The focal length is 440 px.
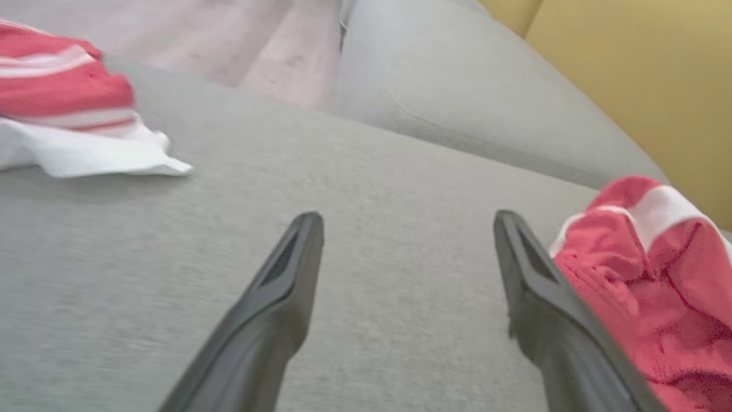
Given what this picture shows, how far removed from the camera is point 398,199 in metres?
0.30

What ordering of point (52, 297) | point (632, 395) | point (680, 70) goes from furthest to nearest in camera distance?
point (680, 70)
point (52, 297)
point (632, 395)

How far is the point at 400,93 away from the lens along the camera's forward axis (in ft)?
2.06

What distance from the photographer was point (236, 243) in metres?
0.23

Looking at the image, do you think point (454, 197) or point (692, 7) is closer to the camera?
point (454, 197)

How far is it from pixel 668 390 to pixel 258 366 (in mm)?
217

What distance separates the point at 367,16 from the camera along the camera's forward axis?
3.596ft

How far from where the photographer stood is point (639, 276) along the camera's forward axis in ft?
0.72

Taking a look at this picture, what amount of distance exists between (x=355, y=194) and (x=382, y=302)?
91 millimetres

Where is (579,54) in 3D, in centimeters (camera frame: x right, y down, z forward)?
(60.7, -43.3, 118.4)

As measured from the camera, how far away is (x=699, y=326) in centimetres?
21.5

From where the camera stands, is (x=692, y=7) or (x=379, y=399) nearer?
(x=379, y=399)

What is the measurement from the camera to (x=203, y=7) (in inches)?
65.84

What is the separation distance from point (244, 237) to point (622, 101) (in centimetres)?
101.4

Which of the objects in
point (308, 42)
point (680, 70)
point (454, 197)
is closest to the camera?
point (454, 197)

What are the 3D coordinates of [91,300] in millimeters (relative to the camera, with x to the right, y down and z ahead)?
(-108, 37, 184)

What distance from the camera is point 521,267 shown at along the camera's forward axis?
0.09m

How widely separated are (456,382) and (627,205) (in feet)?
0.52

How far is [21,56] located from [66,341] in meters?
0.20

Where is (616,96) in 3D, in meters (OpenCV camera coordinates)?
(0.593, -0.259, 0.976)

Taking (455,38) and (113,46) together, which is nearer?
(455,38)

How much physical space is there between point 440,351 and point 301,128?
0.21 meters

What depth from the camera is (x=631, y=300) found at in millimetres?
205
